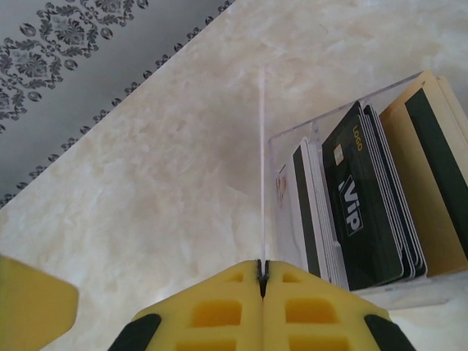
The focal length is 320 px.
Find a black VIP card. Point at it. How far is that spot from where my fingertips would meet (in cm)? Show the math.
Where the fingertips would meet: pixel (264, 279), depth ≈ 9.3 cm
Black VIP card: pixel (363, 228), depth ≈ 15.9 cm
Ahead = object depth − fingertip depth = 15.9 − 9.3 = 6.6 cm
Right of the fingertips ≈ 4.9 cm
Down from the fingertips ≈ 0.0 cm
Total distance = √(ahead² + right² + down²) = √(6.6² + 4.9² + 0.0²) = 8.2 cm
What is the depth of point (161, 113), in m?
0.346
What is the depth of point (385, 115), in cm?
18.2
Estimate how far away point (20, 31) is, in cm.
34.9
